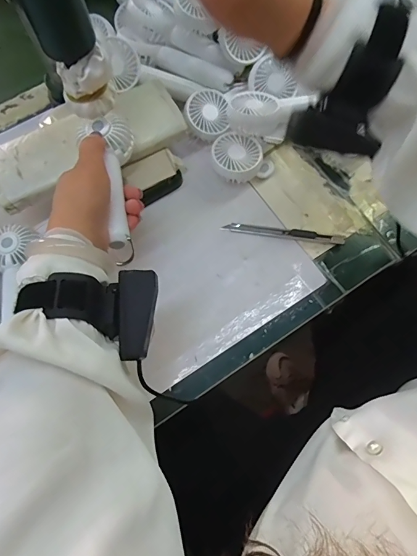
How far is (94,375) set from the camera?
25.7cm

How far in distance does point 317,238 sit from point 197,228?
0.442ft

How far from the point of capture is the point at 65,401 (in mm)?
239

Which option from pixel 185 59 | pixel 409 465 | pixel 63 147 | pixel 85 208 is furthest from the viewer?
pixel 185 59

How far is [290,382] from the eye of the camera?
851mm

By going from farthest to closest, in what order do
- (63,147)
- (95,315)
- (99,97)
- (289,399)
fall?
(289,399)
(63,147)
(99,97)
(95,315)

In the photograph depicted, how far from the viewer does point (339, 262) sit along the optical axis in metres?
0.416

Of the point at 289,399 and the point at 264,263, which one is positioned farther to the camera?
the point at 289,399

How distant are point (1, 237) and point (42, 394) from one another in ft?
0.758

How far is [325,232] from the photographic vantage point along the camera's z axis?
1.396 feet

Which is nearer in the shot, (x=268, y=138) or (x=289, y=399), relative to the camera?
(x=268, y=138)

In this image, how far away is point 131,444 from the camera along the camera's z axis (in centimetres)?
25.9

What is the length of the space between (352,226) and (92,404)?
0.331 metres

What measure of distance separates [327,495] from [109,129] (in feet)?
1.171

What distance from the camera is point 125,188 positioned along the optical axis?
376 mm

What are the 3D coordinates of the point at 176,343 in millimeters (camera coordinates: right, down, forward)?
(-33, 67, 387)

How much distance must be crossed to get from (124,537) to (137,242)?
275 millimetres

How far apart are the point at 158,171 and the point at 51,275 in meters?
0.195

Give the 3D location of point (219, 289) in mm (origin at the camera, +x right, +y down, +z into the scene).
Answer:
(12, 12, 409)

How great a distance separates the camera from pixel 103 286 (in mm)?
302

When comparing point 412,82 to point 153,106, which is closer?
point 412,82

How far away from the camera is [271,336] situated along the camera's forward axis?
15.55 inches

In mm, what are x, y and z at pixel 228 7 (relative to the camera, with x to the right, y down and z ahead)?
(12, -165, 231)
